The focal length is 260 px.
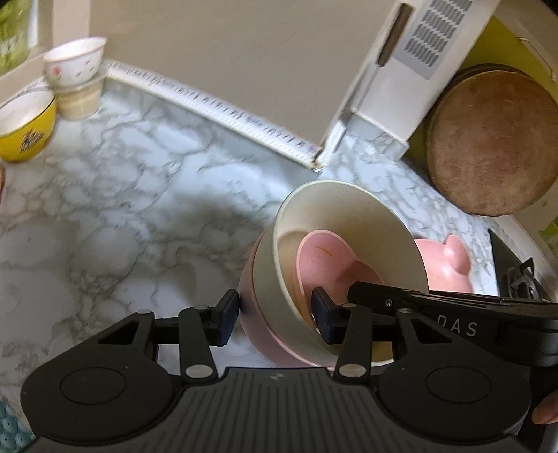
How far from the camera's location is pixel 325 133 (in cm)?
29.9

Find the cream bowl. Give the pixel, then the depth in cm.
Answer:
(349, 223), 16.8 cm

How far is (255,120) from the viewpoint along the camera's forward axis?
321 millimetres

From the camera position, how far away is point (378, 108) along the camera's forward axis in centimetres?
45.4

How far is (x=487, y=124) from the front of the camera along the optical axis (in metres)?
0.350

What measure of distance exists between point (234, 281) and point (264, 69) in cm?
24.4

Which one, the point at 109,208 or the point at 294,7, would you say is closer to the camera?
the point at 294,7

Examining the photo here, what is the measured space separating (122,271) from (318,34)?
1.037 feet

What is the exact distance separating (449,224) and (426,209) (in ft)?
0.245

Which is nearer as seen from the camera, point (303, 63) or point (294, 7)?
point (294, 7)

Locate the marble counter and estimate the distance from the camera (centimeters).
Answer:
[122,195], 27.4 centimeters

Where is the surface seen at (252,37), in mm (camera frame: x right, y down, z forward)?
(-27, -222, 237)

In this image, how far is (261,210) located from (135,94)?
0.942 feet

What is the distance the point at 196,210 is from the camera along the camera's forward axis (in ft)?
0.977

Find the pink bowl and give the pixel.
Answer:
(260, 335)

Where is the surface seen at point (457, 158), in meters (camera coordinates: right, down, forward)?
(0.381, -0.156, 0.438)

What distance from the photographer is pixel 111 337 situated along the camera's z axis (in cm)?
7.3

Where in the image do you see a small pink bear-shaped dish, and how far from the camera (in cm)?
[324, 258], 16.8 cm

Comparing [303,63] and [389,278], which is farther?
[303,63]

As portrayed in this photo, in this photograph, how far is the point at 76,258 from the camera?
21.6 cm

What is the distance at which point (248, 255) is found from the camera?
11.25 inches
